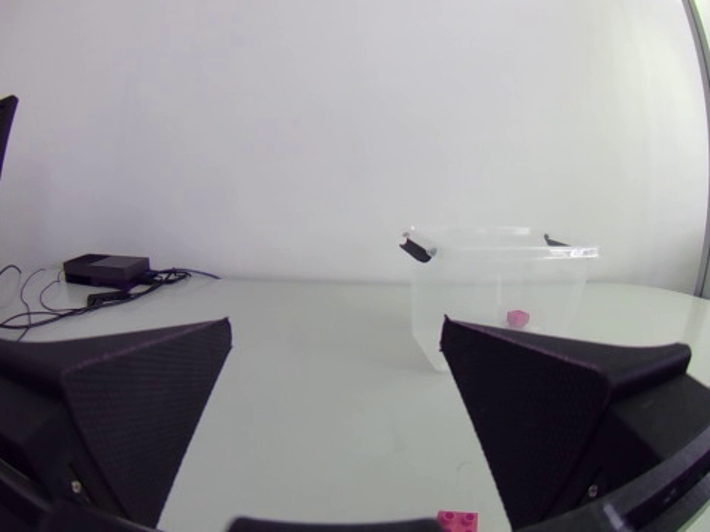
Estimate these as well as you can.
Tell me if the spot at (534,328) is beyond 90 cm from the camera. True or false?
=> false
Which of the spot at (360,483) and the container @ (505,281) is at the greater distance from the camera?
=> container @ (505,281)
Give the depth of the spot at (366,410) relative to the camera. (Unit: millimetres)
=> 360
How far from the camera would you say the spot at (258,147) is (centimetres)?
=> 73.3
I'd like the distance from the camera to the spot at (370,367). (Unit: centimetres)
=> 45.2
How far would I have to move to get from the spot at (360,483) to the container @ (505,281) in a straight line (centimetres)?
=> 28.6
